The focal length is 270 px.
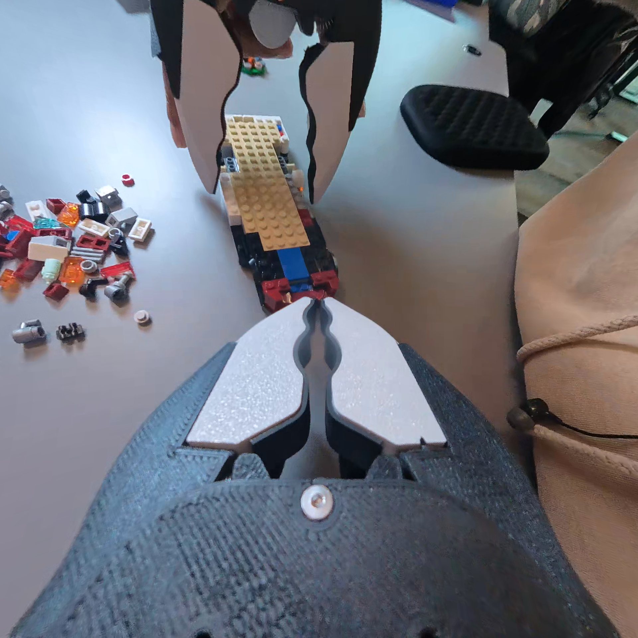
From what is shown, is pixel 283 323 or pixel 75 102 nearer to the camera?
pixel 283 323

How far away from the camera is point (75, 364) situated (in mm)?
143

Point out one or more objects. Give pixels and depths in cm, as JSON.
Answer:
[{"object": "table", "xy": [397, 241], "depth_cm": 23.0}, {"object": "brick model", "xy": [272, 203], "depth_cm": 19.2}]

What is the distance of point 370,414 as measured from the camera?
0.071 m

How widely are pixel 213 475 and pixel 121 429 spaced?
112 mm

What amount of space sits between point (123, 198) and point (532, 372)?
0.306 metres

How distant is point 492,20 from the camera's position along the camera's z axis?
0.707 meters

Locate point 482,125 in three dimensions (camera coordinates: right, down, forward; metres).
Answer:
(0.187, -0.221, 0.305)

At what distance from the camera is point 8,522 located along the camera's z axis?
0.113 m

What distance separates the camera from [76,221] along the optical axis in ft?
0.569

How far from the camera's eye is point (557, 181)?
71.89 inches

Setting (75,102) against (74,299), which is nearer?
(74,299)

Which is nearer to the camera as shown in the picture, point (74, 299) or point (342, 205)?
point (74, 299)

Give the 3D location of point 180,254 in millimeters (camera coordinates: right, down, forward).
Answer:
(-94, -44, 182)

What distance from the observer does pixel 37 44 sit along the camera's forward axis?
0.768 feet

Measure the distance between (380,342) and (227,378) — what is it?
0.175ft

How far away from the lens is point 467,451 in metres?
0.062

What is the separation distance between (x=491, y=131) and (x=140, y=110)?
357mm
